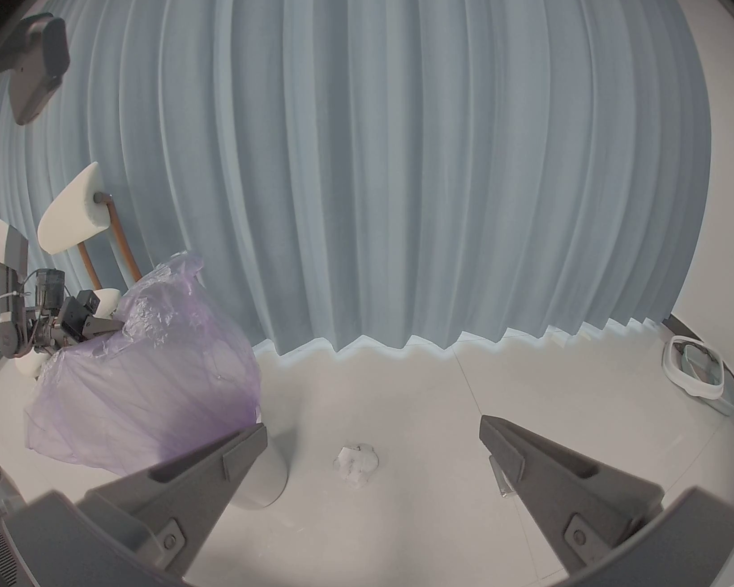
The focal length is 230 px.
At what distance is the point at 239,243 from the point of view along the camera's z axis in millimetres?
683

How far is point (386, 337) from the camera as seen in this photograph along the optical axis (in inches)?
31.62

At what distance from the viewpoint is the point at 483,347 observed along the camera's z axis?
2.545 ft

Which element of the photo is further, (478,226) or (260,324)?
(260,324)

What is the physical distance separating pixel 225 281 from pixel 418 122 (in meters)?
0.726

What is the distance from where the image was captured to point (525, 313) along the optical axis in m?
0.733

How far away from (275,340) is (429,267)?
0.566 m

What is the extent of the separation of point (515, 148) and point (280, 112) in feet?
2.005

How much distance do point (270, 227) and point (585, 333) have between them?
4.149 feet

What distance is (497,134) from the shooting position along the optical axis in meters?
0.474

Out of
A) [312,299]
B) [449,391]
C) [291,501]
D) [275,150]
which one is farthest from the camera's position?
[312,299]

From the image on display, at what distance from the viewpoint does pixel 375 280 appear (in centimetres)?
71.2

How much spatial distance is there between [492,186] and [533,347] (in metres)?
0.602

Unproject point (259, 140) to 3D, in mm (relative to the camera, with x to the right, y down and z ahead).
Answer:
(-276, -392, 510)

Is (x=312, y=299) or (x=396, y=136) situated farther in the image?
(x=312, y=299)

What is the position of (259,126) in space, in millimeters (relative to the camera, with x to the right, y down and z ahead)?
(-274, -425, 494)

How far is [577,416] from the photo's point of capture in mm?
472

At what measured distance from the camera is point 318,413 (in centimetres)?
61.4

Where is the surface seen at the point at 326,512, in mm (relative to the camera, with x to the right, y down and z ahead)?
(-95, 477, 378)

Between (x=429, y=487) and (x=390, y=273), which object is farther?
(x=390, y=273)

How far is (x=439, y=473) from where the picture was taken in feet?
1.437

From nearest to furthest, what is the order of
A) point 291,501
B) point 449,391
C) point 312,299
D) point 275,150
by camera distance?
point 291,501
point 275,150
point 449,391
point 312,299

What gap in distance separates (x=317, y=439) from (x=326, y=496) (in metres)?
0.158
